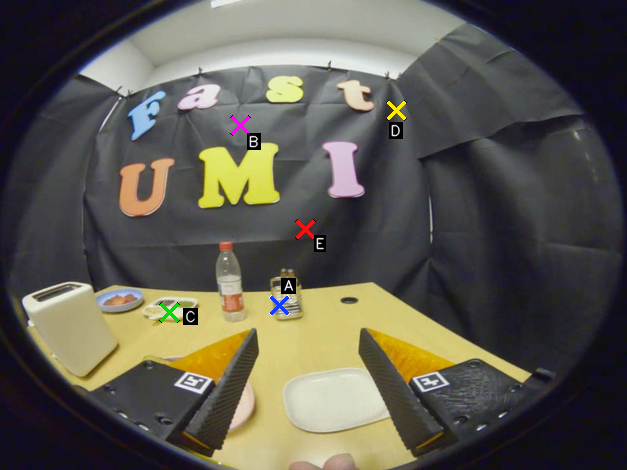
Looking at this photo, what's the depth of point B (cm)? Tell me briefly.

The camera is 82.0 centimeters from point B.

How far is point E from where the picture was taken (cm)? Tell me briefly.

It's roughly 89.5 centimeters from the lens.

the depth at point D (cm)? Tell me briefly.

Point D sits about 91.2 centimeters away.

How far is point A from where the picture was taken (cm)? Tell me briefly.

About 50.8 centimeters from the camera.

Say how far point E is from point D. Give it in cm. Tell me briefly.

92.3 centimeters or so.

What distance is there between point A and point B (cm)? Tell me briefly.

I'd say 90.3 centimeters.

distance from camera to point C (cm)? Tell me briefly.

About 45.8 centimeters from the camera.

